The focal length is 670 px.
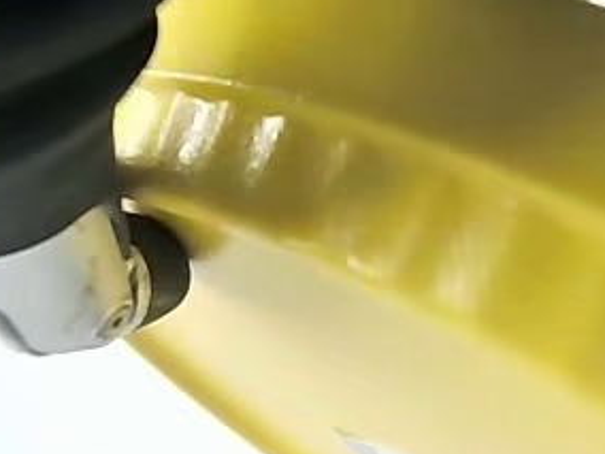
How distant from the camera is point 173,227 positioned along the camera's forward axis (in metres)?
0.108

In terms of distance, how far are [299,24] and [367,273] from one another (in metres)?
0.035

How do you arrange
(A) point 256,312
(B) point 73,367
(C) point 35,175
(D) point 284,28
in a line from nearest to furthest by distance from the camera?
(C) point 35,175
(D) point 284,28
(A) point 256,312
(B) point 73,367

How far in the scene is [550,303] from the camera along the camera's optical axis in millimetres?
77

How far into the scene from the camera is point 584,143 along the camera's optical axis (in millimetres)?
74

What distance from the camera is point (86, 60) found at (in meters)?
0.062

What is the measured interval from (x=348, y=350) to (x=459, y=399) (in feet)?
0.067

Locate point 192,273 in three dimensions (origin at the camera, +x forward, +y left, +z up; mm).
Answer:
(124, 19, -8)

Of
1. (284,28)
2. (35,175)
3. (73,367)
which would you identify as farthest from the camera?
(73,367)

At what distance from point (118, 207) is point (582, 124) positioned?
6.1 centimetres

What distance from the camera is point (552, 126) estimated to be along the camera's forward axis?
0.246 feet

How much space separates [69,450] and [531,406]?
2.082ft

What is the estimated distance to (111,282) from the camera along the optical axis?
102mm

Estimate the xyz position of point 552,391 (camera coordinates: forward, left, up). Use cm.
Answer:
(8.0, -3.0, -1.9)

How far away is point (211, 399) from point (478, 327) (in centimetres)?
14.3

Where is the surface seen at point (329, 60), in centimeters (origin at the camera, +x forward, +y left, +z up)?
(8.5, -0.3, 2.2)

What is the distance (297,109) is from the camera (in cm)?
8.6

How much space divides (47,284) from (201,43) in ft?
0.128

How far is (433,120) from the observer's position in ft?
0.255

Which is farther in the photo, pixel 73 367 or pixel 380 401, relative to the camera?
pixel 73 367

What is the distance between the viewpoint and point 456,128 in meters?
0.077

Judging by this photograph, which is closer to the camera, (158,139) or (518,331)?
(518,331)
